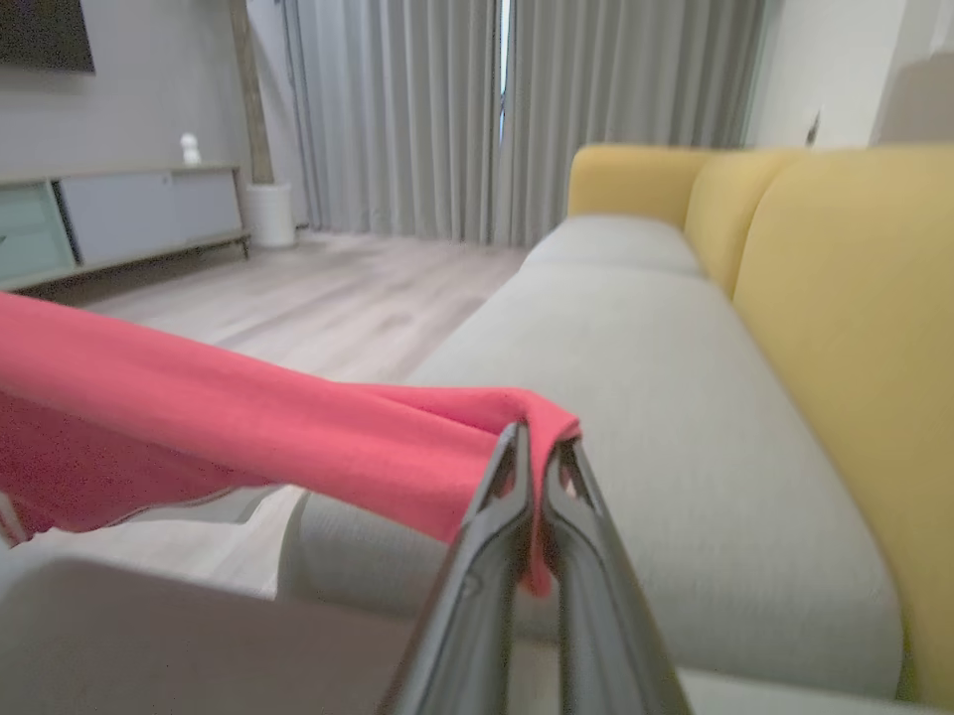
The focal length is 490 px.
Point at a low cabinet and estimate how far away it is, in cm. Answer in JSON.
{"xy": [76, 219], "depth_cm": 176.5}
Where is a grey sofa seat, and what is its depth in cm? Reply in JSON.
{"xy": [650, 398], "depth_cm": 60.1}
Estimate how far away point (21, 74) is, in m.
1.77
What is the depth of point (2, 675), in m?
0.25
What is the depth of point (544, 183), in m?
3.27
